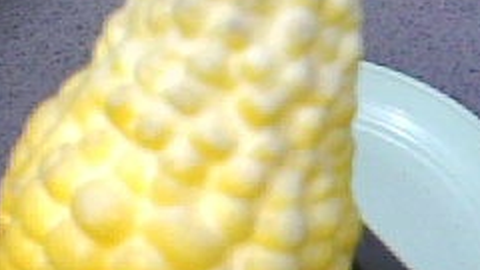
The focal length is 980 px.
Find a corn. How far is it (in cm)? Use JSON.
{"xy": [173, 251], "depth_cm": 9.1}
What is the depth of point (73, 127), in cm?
9.8
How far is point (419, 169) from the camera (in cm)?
44.5
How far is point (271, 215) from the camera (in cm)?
9.2
